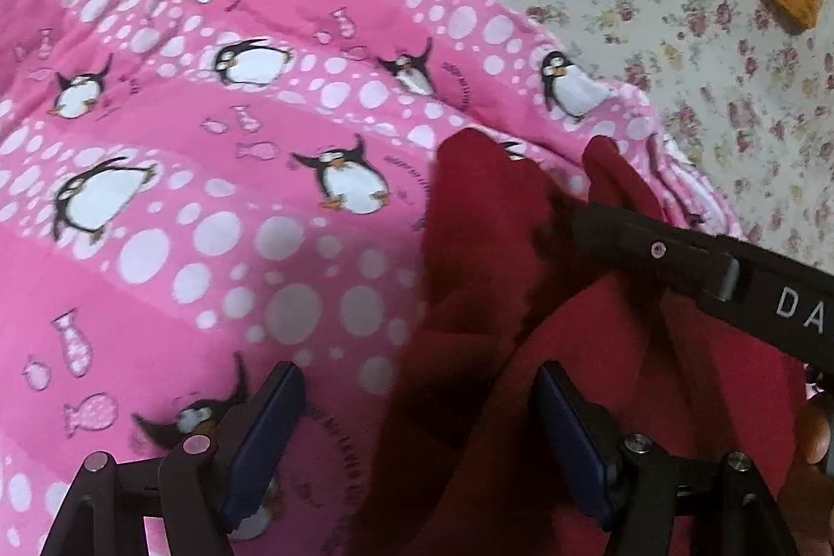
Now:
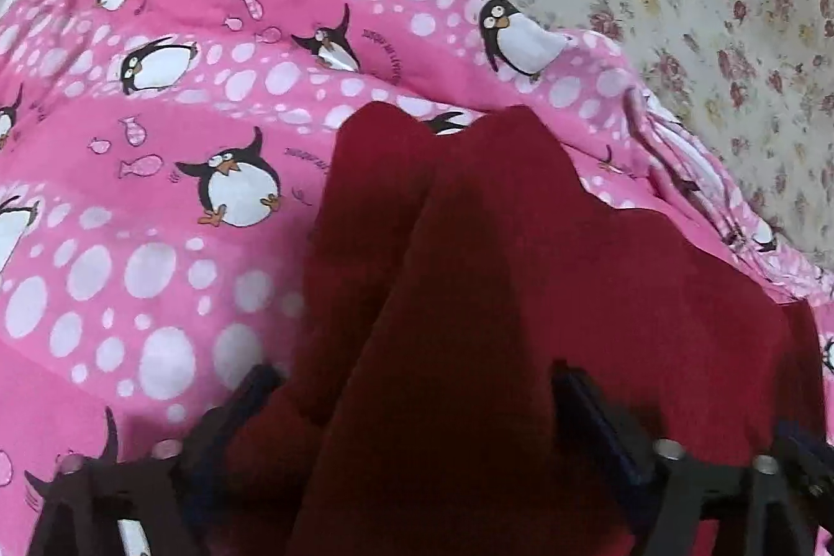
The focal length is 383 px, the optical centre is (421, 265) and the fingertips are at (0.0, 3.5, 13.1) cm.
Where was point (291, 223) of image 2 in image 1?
[398, 216]
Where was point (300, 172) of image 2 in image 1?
[400, 176]
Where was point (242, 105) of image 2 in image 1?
[337, 113]
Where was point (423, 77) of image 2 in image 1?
[488, 109]
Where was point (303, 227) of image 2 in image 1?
[409, 220]
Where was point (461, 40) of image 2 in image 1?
[523, 82]
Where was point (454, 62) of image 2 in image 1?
[516, 99]
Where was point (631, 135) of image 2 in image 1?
[651, 173]
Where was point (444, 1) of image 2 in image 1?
[513, 47]
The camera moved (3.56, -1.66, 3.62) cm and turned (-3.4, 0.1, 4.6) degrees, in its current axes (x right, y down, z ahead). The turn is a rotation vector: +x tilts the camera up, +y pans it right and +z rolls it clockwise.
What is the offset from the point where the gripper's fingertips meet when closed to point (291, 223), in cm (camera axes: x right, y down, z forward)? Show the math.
Same point in image 1: (398, 216)
Lens distortion: small
With the camera's turn undone = (398, 216) rotated by (3.4, -0.1, -4.6) degrees = (392, 195)
Disparity in x = 392 - 291 = 101 px
Pixels from centre = 392 - 421 = -29 px
Depth = (focal length × move right - pixels from centre × move ahead) / disparity = (383 × 3.56 - (-29) × 3.62) / 101 = (1363.48 - (-104.98)) / 101 = 1468.46 / 101 = 14.5 cm
Right of the camera ≈ -5.1 cm
Down from the camera ≈ -1.7 cm
Offset = (right, down, depth) - fingertips = (-5.1, -1.7, 14.5) - (0.0, 3.5, 13.1) = (-5.1, -5.2, 1.4) cm
If I closed now, would that point be between the fingertips? no
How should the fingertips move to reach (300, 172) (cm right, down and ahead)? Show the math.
Same point in image 1: (400, 176)
Lens distortion: small
With the camera's turn undone = (400, 176) rotated by (3.4, -0.1, -4.6) degrees = (391, 154)
Disparity in x = 391 - 300 = 91 px
Pixels from centre = 391 - 421 = -30 px
Depth = (focal length × move right - pixels from centre × move ahead) / disparity = (383 × 3.56 - (-30) × 3.62) / 91 = (1363.48 - (-108.6)) / 91 = 1472.08 / 91 = 16.2 cm
Right of the camera ≈ -5.4 cm
Down from the camera ≈ -4.2 cm
Offset = (right, down, depth) - fingertips = (-5.4, -4.2, 16.2) - (0.0, 3.5, 13.1) = (-5.4, -7.7, 3.1) cm
If I closed now, would that point be between the fingertips? no
